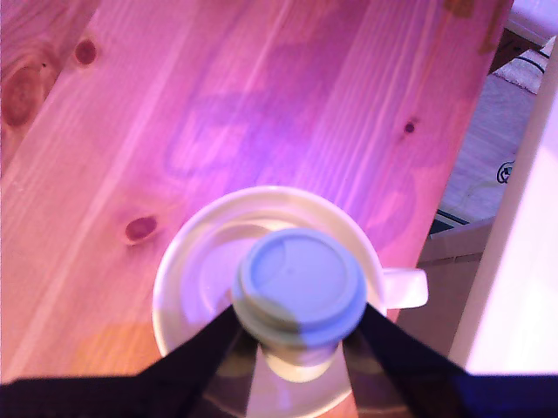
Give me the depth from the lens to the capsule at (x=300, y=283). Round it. Seen from the camera, the capsule at (x=300, y=283) lies at a depth of 9 cm.
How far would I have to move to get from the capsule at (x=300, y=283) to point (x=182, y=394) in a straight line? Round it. From the capsule at (x=300, y=283) to point (x=182, y=394) it is 3 cm.
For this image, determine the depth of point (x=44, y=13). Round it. Looking through the camera, point (x=44, y=13) is about 22 cm away.
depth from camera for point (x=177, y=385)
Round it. The image puts point (x=177, y=385) at a depth of 7 cm.
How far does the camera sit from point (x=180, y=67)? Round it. The image puts point (x=180, y=67) at a depth of 22 cm.
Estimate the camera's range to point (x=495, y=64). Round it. The camera sees point (x=495, y=64) at a depth of 66 cm.
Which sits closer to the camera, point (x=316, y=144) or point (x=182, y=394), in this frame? Checking point (x=316, y=144) against point (x=182, y=394), the one with less depth is point (x=182, y=394).
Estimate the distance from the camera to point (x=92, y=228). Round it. Point (x=92, y=228) is at a depth of 21 cm.
